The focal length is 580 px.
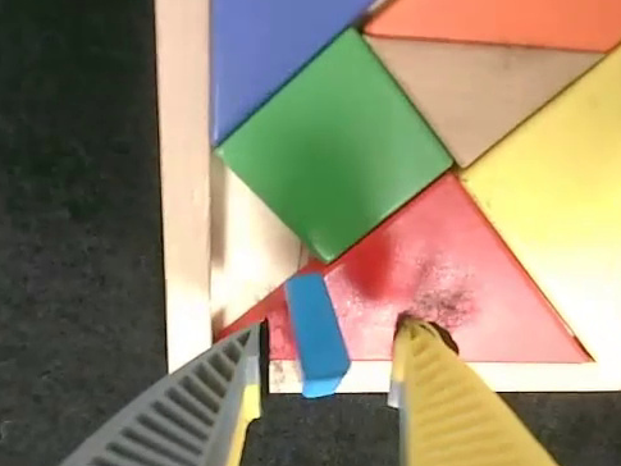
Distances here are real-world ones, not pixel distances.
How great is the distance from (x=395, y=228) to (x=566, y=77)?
0.148 feet

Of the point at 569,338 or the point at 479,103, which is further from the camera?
the point at 569,338

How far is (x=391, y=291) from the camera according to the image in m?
0.133

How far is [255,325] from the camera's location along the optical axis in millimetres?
122

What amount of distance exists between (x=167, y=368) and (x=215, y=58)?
0.074 m

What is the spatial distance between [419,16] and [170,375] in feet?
0.263

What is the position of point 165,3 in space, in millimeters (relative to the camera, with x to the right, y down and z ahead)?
(-26, -41, 104)

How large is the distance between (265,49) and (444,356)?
2.67 inches

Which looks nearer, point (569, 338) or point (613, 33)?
point (613, 33)

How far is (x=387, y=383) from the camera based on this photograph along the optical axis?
145 mm

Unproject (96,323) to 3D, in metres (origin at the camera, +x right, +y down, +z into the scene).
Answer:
(-0.049, 0.021, 0.132)

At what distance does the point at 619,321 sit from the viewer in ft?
0.483

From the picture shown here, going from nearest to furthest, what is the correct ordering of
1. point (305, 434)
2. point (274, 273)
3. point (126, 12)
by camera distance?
point (126, 12) → point (274, 273) → point (305, 434)

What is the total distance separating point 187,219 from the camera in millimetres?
122

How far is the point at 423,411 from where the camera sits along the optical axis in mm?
99

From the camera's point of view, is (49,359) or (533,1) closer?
(533,1)

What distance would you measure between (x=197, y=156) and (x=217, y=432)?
54 millimetres

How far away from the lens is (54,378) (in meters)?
0.136

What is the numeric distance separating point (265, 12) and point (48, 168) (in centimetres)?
5.3

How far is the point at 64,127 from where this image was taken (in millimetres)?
113

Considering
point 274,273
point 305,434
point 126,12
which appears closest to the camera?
point 126,12

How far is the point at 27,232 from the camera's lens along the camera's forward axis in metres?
0.121

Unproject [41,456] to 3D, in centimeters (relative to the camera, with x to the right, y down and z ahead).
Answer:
(-6.8, 5.7, 14.5)
